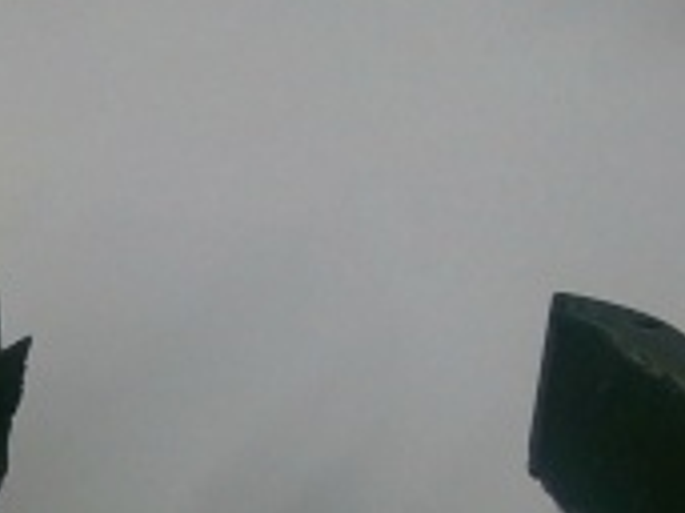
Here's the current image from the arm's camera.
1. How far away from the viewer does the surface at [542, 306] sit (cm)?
About 23.6cm.
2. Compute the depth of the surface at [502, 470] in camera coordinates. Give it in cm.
It's roughly 20.1cm from the lens.
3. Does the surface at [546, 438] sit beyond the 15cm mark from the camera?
No
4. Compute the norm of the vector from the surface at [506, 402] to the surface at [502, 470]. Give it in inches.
It comes to 0.7in.
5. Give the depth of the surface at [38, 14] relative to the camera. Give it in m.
Somewhere near 0.273m.
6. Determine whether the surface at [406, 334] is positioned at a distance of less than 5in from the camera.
No
